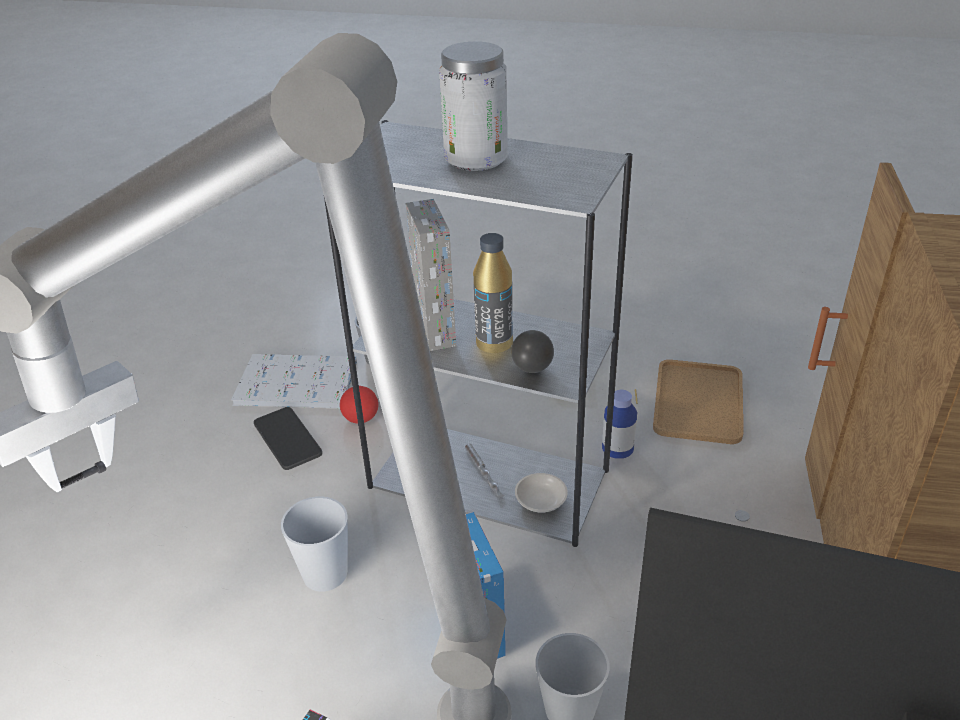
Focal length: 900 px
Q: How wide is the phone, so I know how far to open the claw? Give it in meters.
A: 0.07 m
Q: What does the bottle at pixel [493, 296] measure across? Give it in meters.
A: 0.05 m
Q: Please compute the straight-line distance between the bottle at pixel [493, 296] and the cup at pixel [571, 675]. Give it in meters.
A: 0.49 m
